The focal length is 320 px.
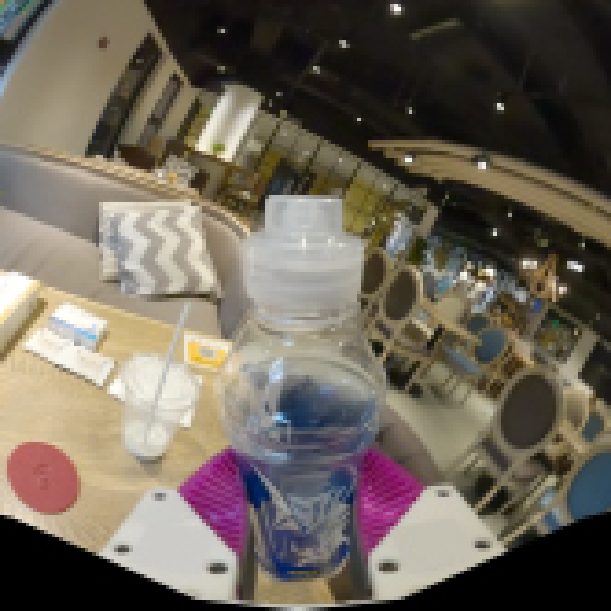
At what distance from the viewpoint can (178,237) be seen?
1.168 meters

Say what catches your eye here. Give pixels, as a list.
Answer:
- clear glass (152, 406)
- clear plastic water bottle (299, 388)
- round red coaster (42, 476)

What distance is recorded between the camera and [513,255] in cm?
519.5

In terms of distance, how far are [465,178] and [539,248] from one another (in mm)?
2186

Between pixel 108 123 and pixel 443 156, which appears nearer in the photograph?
pixel 108 123

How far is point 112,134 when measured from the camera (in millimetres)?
3246

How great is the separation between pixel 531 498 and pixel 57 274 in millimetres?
3226

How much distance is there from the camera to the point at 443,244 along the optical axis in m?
6.345

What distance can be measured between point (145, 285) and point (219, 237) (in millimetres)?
418

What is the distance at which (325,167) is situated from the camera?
19.771 ft

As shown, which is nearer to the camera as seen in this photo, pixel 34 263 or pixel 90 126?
pixel 34 263

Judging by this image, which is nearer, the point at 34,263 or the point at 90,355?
the point at 90,355

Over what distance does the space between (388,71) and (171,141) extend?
295.6cm

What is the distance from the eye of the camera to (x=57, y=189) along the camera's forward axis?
42.15 inches

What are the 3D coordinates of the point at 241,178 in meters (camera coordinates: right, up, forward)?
(-1.122, 2.244, 5.282)

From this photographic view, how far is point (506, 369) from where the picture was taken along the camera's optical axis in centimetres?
413.0

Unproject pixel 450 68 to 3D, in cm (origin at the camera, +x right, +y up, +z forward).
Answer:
(135.6, 222.7, 210.4)

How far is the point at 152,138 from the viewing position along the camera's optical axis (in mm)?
4400
